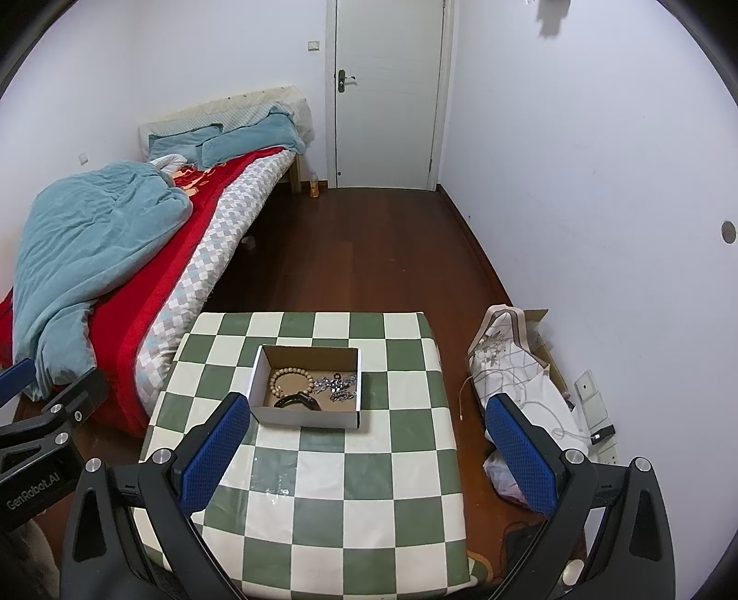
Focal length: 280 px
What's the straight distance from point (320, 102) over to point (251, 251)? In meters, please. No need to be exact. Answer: Estimated: 1.3 m.
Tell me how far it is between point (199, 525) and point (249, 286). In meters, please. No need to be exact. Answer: Around 1.2 m.
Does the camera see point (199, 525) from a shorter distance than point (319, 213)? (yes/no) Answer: Yes.
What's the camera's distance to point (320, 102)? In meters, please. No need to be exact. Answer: I'd estimate 1.7 m.
